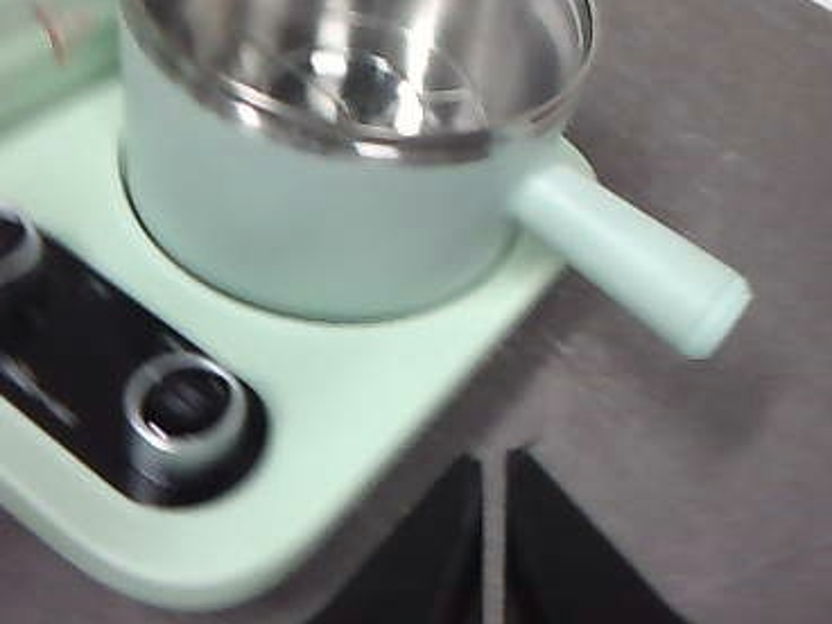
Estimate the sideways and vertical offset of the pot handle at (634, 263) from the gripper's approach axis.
Move the gripper 4.6 cm right and 5.1 cm down.
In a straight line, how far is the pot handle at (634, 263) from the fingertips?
About 20.7 cm straight-line.
